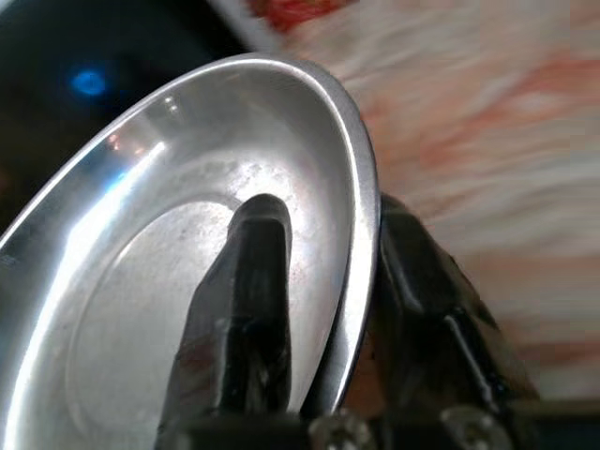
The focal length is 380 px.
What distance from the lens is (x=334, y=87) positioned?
0.110m

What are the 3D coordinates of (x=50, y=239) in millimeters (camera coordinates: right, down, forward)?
(-127, 9, 188)

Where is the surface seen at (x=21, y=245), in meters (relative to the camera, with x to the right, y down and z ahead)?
(-0.137, 0.012, 0.182)

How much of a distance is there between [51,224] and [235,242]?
16.1cm

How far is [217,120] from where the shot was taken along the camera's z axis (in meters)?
0.164

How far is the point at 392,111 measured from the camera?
0.952 ft

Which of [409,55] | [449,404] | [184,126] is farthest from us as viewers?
[409,55]

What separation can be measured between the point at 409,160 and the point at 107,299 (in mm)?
187

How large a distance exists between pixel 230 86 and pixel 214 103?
14mm

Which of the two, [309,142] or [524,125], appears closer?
[309,142]

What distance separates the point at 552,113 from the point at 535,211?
0.208ft

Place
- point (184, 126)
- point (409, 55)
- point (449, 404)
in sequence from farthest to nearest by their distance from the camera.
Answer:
point (409, 55)
point (184, 126)
point (449, 404)

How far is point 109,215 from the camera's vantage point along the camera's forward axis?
0.192 m

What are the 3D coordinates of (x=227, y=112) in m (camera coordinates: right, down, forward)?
(-0.031, -0.047, 0.159)

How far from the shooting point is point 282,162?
14.5 cm

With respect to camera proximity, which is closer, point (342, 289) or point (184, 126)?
point (342, 289)

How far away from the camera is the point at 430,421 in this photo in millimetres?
60

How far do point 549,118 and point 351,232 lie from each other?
17.2 cm

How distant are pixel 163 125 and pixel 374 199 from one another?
0.137 meters

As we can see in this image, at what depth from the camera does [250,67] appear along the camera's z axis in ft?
0.455

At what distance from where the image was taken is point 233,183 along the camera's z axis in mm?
159

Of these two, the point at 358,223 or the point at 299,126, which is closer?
the point at 358,223

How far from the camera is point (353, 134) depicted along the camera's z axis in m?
0.094
